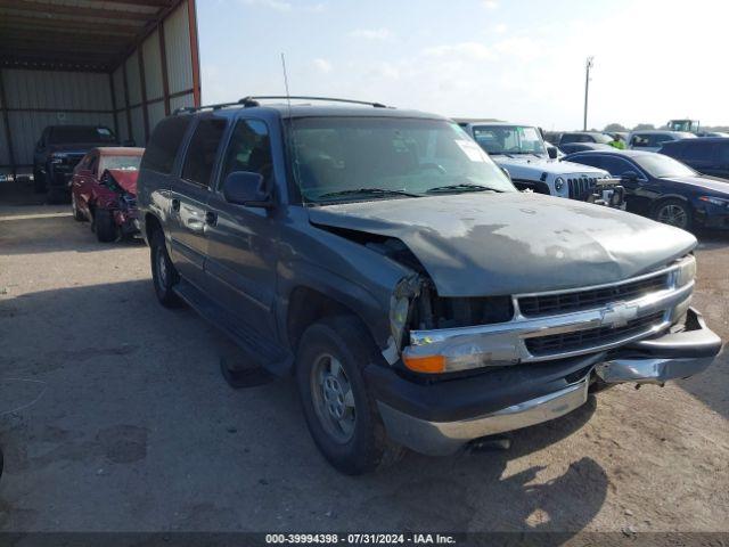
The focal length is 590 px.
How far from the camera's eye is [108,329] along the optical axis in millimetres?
5676

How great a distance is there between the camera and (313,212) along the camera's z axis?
11.0 feet

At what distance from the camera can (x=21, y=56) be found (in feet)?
77.6

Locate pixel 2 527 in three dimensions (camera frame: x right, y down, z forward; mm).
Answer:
(-1737, 1217, 2822)

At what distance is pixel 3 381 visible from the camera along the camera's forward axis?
447 cm

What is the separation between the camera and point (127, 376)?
458 centimetres

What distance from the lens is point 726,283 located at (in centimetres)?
729

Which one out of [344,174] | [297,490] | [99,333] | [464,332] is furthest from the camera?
[99,333]

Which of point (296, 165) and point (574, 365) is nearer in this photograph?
point (574, 365)

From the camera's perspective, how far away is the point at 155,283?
21.7 feet

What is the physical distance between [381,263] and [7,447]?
8.57 feet

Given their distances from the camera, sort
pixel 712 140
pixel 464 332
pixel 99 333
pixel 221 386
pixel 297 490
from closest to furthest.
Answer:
pixel 464 332 → pixel 297 490 → pixel 221 386 → pixel 99 333 → pixel 712 140

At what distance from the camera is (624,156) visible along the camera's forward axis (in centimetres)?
1145

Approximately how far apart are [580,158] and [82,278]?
9.79 metres

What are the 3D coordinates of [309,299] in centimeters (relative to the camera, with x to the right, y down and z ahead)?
(-32, 15, 344)

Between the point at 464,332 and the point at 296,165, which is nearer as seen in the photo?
the point at 464,332

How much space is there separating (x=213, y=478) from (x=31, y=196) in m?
19.2

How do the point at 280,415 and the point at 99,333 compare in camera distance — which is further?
the point at 99,333

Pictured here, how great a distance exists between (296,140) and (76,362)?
2.73 m

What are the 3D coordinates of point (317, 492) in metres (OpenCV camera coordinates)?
(-0.25, 1.16, 3.10)

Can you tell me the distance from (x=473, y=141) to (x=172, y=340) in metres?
3.17

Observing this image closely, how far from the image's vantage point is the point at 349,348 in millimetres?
2916

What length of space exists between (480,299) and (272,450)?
166 centimetres
